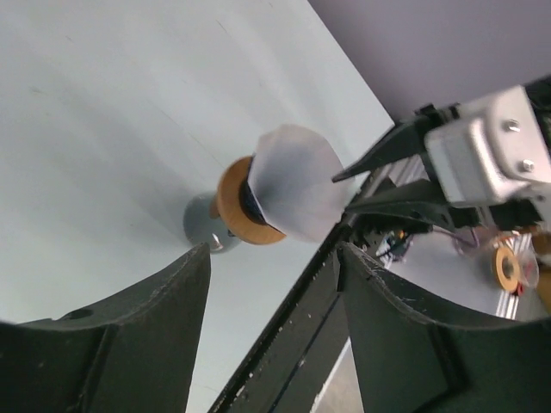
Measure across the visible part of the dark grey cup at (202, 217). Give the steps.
Actual size ≈ 8.7 cm
Edge pixels: (192, 198), (220, 253)
Size in pixels = √((220 - 192)² + (253 - 198)²) = 62 px
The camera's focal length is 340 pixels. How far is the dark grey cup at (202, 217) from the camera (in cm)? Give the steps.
Distance = focal length × actual size / size in pixels = 340 × 8.7 / 62 = 47.7 cm
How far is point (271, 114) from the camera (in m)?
0.591
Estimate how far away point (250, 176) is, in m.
0.302
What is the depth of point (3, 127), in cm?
37.2
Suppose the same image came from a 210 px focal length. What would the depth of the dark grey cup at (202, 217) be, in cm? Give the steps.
Distance = focal length × actual size / size in pixels = 210 × 8.7 / 62 = 29.5 cm
